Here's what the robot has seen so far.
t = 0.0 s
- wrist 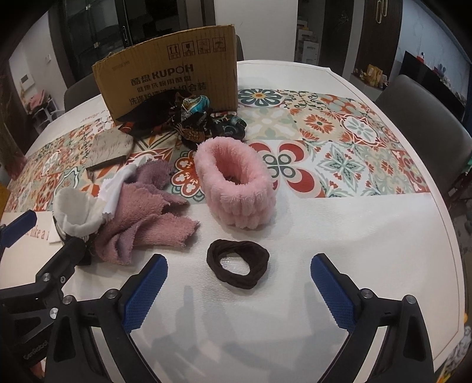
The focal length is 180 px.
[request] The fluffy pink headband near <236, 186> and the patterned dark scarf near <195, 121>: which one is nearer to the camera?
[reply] the fluffy pink headband
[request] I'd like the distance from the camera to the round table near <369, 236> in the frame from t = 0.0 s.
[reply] 0.155 m
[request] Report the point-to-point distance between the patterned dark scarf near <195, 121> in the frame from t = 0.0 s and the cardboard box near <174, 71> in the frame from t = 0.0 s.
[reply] 0.112 m
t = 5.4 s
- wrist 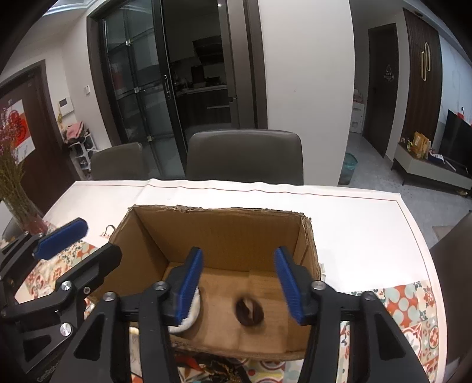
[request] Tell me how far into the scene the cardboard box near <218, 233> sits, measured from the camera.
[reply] 0.228 m
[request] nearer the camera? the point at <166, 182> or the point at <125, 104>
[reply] the point at <166, 182>
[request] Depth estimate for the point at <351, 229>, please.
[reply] 0.339 m
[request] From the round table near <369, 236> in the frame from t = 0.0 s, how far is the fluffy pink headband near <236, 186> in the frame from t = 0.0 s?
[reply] 0.150 m
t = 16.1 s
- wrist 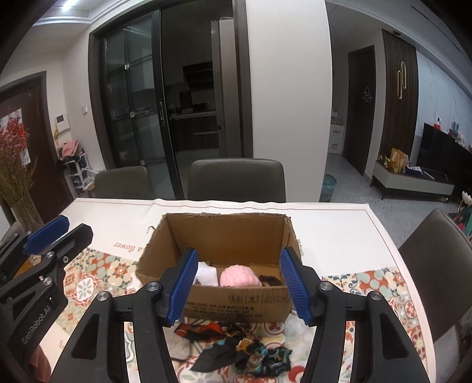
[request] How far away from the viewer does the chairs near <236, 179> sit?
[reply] 0.665 m
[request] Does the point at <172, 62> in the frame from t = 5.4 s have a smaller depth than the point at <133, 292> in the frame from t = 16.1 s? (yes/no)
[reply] no
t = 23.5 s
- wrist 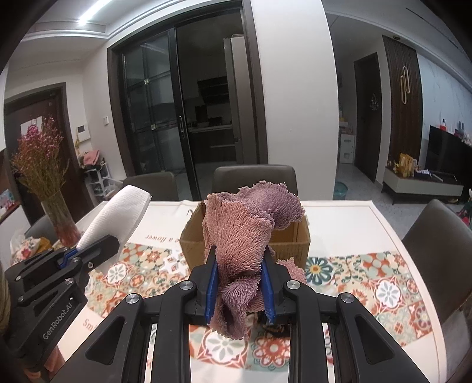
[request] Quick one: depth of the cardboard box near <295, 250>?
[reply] 0.280 m
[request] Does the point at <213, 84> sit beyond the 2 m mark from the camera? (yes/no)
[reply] yes
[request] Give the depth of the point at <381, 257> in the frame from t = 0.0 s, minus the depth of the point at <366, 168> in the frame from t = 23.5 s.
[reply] -2.401 m
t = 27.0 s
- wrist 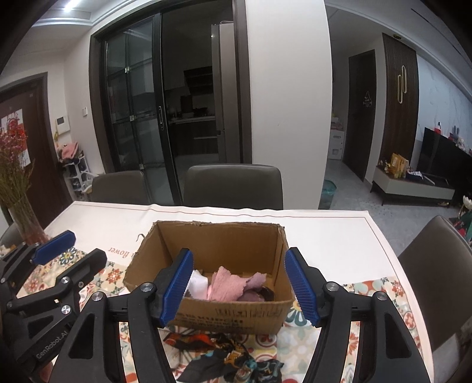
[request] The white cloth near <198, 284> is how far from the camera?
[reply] 0.290 m
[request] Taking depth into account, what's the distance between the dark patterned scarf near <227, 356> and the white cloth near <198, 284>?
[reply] 0.138 m
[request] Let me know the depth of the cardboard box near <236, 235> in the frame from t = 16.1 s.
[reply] 0.341 m
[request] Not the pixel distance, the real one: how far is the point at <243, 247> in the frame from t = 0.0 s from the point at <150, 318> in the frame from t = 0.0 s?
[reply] 0.107 m
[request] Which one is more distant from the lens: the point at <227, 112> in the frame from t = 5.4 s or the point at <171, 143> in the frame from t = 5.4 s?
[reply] the point at <227, 112> in the frame from t = 5.4 s
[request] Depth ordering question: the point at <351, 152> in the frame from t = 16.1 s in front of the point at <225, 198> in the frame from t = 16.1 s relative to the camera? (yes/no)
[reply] no
